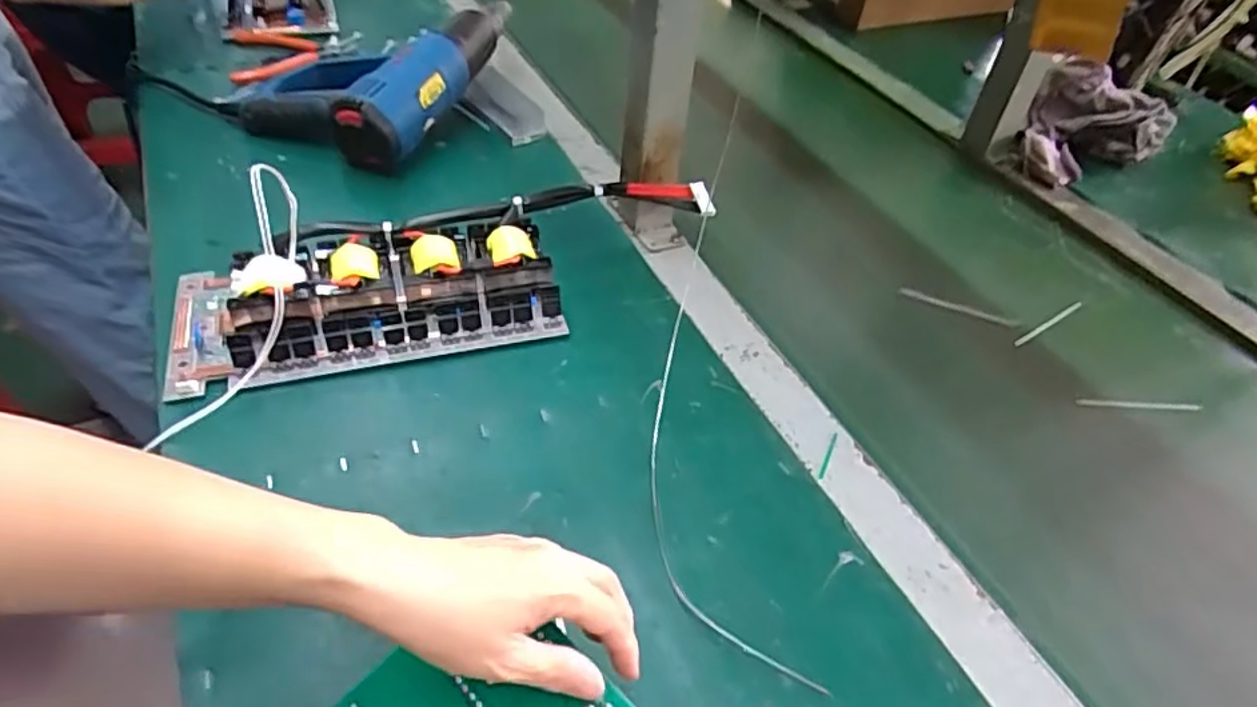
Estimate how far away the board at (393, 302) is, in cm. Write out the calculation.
Endpoints: (169, 340), (553, 274)
True size ≈ 30.3 cm
Size in pixels = √((553 − 169)² + (340 − 274)²) = 390 px
Focal length ≈ 750 px
Depth = focal length × true size / size in pixels = 750 × 30.3 / 390 = 58.3 cm
